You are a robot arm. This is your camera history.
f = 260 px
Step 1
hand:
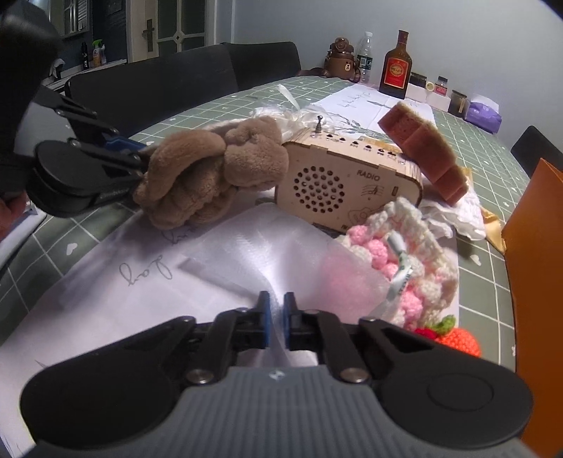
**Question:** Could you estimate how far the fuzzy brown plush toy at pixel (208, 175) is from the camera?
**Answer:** I'd say 16 centimetres.

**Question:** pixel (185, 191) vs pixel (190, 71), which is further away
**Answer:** Pixel (190, 71) is deeper.

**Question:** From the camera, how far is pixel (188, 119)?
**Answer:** Close to 42 centimetres.

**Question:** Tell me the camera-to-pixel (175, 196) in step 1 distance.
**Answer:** Approximately 16 centimetres.

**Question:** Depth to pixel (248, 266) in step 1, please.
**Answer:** Around 17 centimetres.

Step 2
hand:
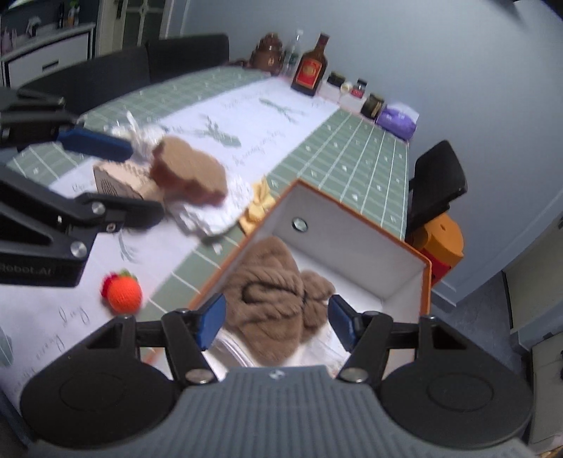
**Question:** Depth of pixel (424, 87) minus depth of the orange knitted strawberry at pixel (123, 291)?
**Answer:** Looks like 55 centimetres.

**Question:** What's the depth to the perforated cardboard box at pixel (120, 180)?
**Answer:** The perforated cardboard box at pixel (120, 180) sits about 29 centimetres away.

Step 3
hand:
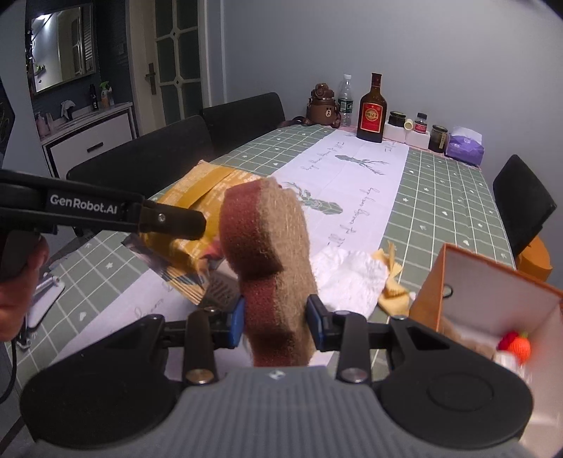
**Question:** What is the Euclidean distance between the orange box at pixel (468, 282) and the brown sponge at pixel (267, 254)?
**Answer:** 28 centimetres or so.

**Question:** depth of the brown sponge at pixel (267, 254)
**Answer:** Approximately 13 centimetres.

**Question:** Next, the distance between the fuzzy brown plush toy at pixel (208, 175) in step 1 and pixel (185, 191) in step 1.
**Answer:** Best guess: 2 centimetres.

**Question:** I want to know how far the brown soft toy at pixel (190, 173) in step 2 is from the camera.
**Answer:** Around 33 centimetres.

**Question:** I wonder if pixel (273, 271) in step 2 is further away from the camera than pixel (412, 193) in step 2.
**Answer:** No.

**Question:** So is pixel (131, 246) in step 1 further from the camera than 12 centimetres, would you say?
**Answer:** Yes.

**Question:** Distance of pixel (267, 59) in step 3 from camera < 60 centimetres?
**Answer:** No.

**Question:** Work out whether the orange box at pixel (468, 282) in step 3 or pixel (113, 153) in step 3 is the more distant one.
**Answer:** pixel (113, 153) in step 3

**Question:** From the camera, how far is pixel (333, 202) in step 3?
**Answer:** Its depth is about 54 centimetres.

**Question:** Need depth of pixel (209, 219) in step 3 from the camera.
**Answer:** Around 18 centimetres.

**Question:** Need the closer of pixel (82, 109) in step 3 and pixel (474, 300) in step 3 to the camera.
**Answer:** Pixel (474, 300) in step 3, it seems.

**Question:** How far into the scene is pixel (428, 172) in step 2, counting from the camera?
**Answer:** It's roughly 71 centimetres from the lens.

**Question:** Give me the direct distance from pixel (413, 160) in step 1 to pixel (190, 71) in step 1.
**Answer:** Straight line: 51 centimetres.

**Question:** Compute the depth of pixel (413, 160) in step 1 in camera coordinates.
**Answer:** It's about 19 centimetres away.

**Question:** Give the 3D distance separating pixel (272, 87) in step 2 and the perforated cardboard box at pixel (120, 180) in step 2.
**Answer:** Looks like 74 centimetres.

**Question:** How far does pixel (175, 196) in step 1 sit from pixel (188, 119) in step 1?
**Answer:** My estimate is 33 centimetres.

